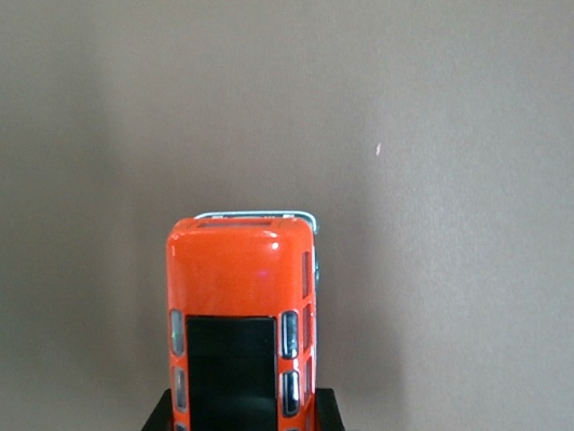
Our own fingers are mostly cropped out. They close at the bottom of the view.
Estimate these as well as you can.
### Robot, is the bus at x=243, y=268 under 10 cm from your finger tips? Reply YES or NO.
YES

